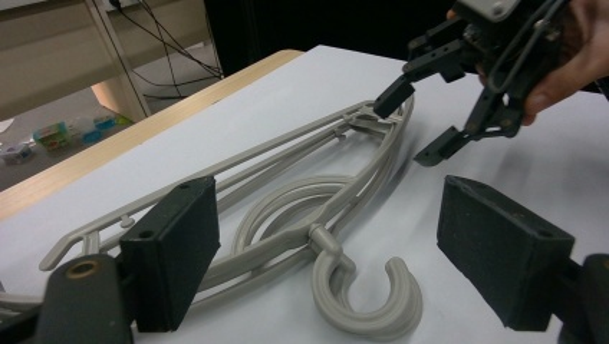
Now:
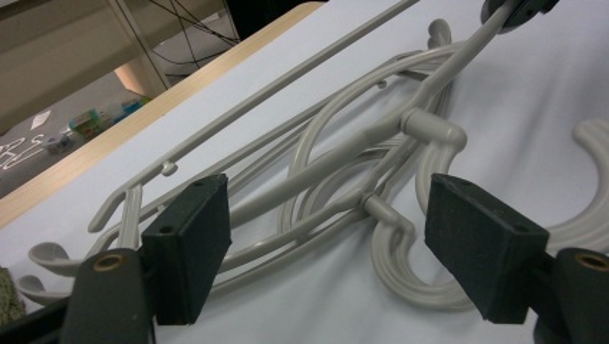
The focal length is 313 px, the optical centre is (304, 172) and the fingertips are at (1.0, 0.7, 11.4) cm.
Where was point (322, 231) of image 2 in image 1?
[276, 264]
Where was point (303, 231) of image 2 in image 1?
[259, 264]
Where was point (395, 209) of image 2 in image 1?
[340, 247]
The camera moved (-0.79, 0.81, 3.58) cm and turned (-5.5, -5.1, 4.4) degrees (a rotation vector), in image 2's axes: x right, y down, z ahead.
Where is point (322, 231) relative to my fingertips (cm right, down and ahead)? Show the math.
Match in image 1: (276, 264)
Lens distortion: small
With the camera's turn undone = (276, 264) rotated by (5.5, 5.1, -4.4) degrees = (310, 233)
Shift in x = 310 - 322 = -12 px
Pixels from centre = 310 - 304 = 6 px
Depth = (focal length * move right - pixels from centre * move ahead) / shift = (313 * (-0.79) - 6 * 3.58) / (-12) = (-247.27 - 21.48) / (-12) = -268.75 / (-12) = 22.4 cm
Right of the camera = (x - centre x) * depth / focal length = (322 - 304) * 22.4 / 313 = 1.3 cm
Down from the camera = (y - centre y) * depth / focal length = (231 - 172) * 22.4 / 313 = 4.2 cm
Offset = (right, down, depth) - fingertips = (1.3, 4.2, 22.4) - (1.0, 0.7, 11.4) = (0.3, 3.5, 11.0) cm
Would the fingertips close on that exact spot? no
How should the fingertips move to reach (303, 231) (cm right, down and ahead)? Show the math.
Match in image 1: (259, 264)
Lens distortion: small
With the camera's turn undone = (259, 264) rotated by (5.5, 5.1, -4.4) degrees = (294, 234)
Shift in x = 294 - 303 = -9 px, too small to triangulate
Depth by eye ≈ 21.5 cm
Right of the camera = (x - centre x) * depth / focal length = (303 - 304) * 21.5 / 313 = -0.1 cm
Down from the camera = (y - centre y) * depth / focal length = (231 - 172) * 21.5 / 313 = 4.1 cm
Offset = (right, down, depth) - fingertips = (-0.1, 4.1, 21.5) - (1.0, 0.7, 11.4) = (-1.1, 3.4, 10.1) cm
Would the fingertips close on that exact spot? no
